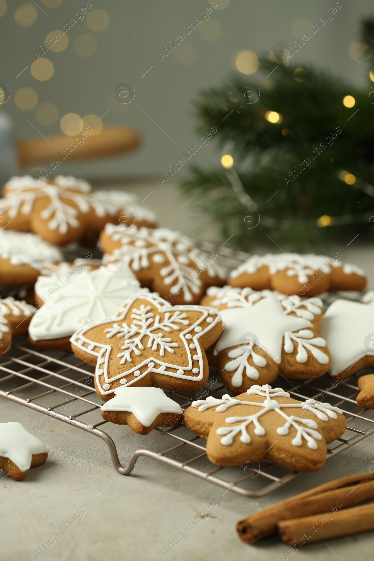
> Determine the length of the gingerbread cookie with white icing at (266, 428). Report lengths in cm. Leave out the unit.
8.7
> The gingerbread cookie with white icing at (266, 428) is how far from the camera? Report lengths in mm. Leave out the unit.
490
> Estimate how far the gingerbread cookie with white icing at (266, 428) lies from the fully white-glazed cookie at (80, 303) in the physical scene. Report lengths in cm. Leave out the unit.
17.8
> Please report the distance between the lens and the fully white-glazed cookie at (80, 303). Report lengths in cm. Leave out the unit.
60.9
